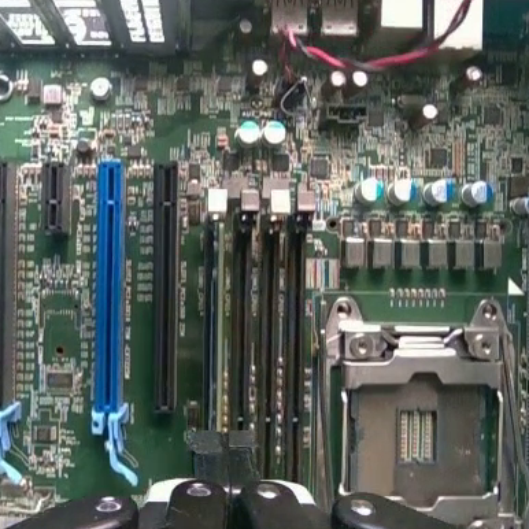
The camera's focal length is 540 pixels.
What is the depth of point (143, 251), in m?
0.207
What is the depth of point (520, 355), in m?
0.208
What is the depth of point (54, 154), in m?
0.207
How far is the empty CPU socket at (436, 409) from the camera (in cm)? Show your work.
Physical size ≈ 6.6 cm
Endpoints: (330, 414), (501, 406)
Size in the image = √((501 − 330)² + (414 − 406)²) = 171 px
Depth = focal length × physical size / size in the image = 540 × 6.6 / 171 = 20.8 cm
